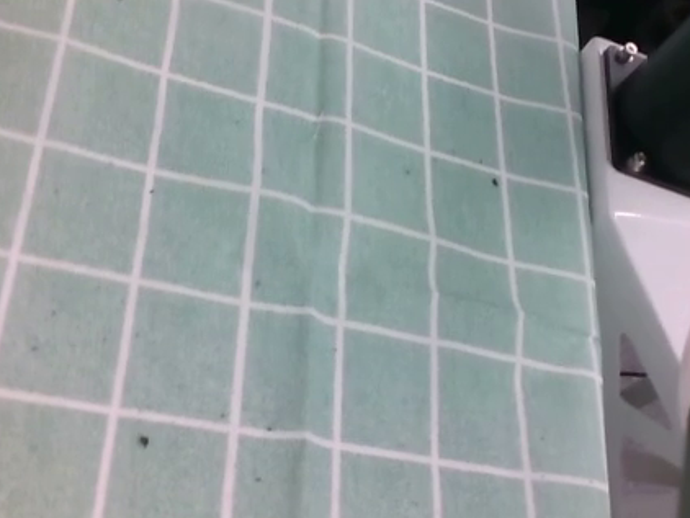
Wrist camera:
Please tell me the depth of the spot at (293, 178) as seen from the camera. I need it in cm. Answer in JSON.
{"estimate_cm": 40.2}
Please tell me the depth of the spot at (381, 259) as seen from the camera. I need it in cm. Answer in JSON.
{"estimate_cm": 39.4}
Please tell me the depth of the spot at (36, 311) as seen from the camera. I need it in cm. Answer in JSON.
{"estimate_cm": 33.1}
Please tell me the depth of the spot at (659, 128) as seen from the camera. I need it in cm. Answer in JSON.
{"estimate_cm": 41.2}
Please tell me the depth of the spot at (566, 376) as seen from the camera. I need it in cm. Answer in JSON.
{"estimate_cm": 40.3}
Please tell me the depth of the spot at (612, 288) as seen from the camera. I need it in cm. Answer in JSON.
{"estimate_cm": 41.5}
